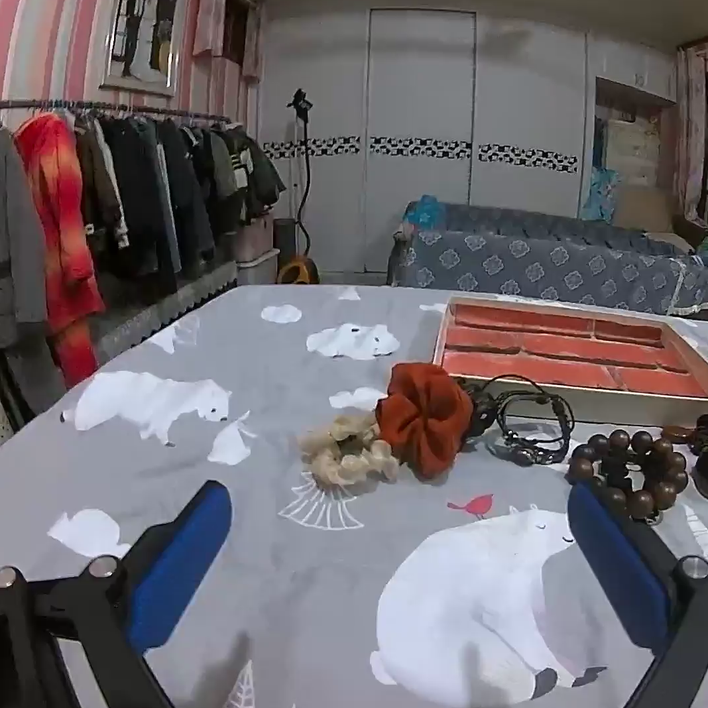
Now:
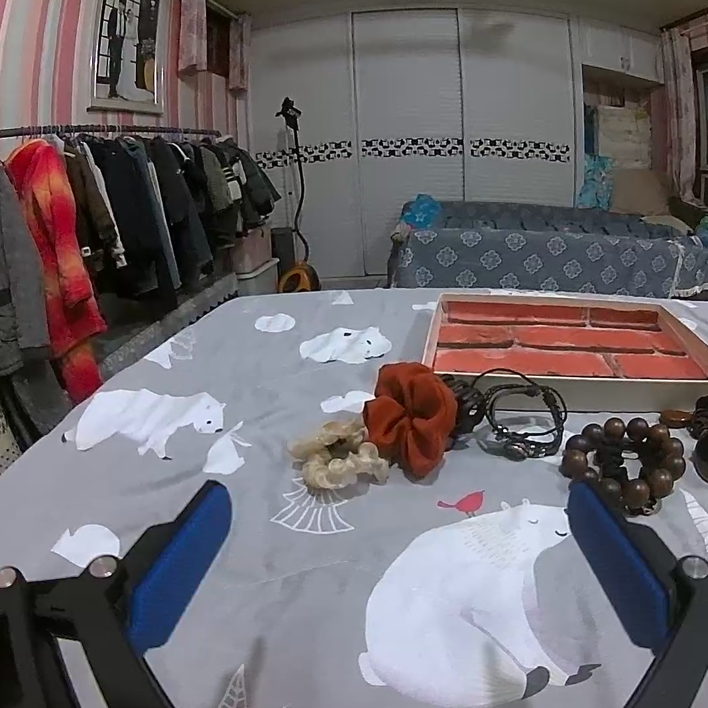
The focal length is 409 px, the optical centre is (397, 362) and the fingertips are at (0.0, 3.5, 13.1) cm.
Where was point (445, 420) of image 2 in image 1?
[459, 422]
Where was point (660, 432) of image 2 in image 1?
[664, 446]
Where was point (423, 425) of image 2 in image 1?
[438, 426]
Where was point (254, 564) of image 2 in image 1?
[262, 558]
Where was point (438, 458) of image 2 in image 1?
[450, 459]
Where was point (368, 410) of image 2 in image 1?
[382, 408]
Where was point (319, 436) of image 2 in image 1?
[331, 431]
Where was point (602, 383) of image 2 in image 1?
[606, 395]
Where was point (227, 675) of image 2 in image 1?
[233, 670]
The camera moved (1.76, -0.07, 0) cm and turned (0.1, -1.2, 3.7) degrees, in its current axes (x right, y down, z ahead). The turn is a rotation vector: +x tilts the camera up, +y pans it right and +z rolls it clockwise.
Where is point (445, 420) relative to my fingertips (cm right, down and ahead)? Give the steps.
Match in image 1: (459, 422)
Lens distortion: small
Without the rotation = (459, 422) rotated by (-0.1, 1.2, -3.7) degrees = (472, 419)
Shift in x = 472 − 445 = 27 px
Pixels from centre = 472 − 397 = 75 px
Depth = (focal length × move right − pixels from centre × move ahead) ÷ shift = (409 × 1.76 − 75 × 0) ÷ 27 = (719.84 − 0) ÷ 27 = 719.84 ÷ 27 = 26.7 cm
Right of the camera = (x − centre x) × depth ÷ focal length = (445 − 397) × 26.7 ÷ 409 = 3.1 cm
Down from the camera = (y − centre y) × depth ÷ focal length = (420 − 362) × 26.7 ÷ 409 = 3.8 cm
Offset = (right, down, depth) − fingertips = (3.1, 3.8, 26.7) − (0.0, 3.5, 13.1) = (3.1, 0.3, 13.6) cm
Would closing now pinch that exact spot? no
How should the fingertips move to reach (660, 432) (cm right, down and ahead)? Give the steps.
Match in image 1: (664, 446)
Lens distortion: too large to triangulate
Depth by eye ≈ 25.6 cm
Right of the camera ≈ 19.6 cm
Down from the camera ≈ 5.2 cm
Offset = (right, down, depth) − fingertips = (19.6, 5.2, 25.6) − (0.0, 3.5, 13.1) = (19.6, 1.7, 12.5) cm
Would closing now pinch that exact spot? no
